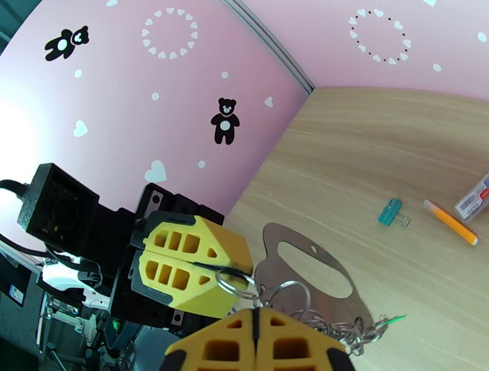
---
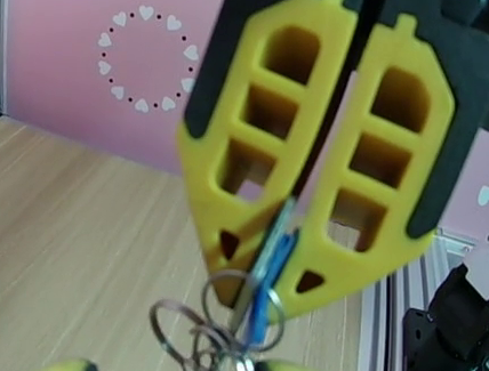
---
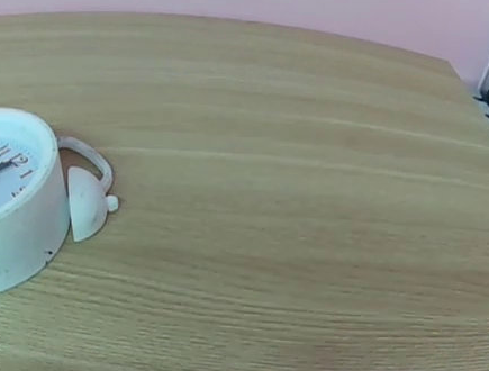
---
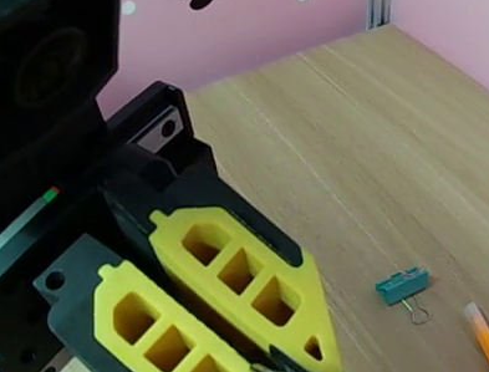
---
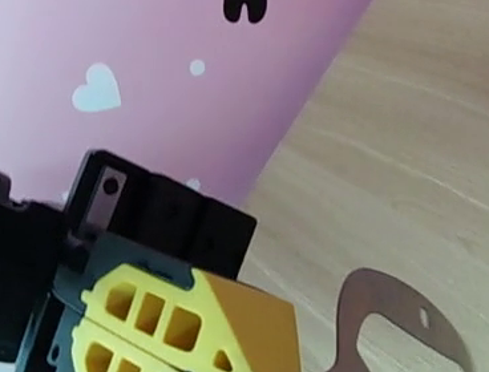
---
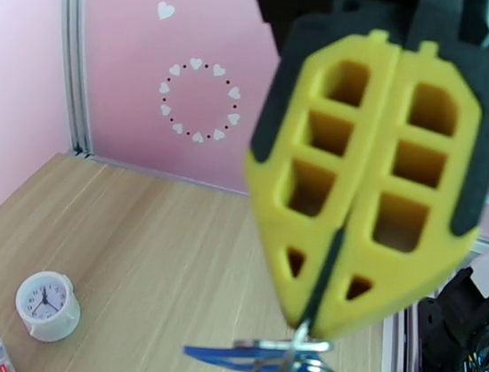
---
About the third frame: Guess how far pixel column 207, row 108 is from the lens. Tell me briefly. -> Estimated at 30.3 cm.
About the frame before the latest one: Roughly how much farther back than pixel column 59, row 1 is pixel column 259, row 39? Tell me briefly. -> Estimated 13.2 cm.
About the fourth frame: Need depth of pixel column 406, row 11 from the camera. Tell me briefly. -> 91.2 cm from the camera.
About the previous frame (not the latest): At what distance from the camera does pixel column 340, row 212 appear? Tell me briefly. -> I'd say 63.8 cm.
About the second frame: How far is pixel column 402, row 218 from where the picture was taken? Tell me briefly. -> It's roughly 8.4 cm from the lens.
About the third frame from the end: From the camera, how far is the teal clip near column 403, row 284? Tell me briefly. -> 50.7 cm or so.
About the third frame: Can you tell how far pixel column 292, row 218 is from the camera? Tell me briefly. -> I'd say 24.4 cm.
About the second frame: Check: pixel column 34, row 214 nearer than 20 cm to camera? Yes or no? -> No.
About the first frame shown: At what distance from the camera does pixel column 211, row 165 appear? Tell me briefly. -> I'd say 81.0 cm.
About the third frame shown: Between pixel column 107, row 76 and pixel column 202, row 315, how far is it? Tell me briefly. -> About 19.8 cm apart.
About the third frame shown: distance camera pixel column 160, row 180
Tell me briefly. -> Roughly 24.8 cm.
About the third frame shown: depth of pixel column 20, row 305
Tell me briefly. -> Around 18.2 cm.
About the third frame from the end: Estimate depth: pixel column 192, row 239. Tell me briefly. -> Roughly 13.1 cm.
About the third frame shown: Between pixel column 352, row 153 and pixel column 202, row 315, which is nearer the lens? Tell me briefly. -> Pixel column 202, row 315 sits closer.
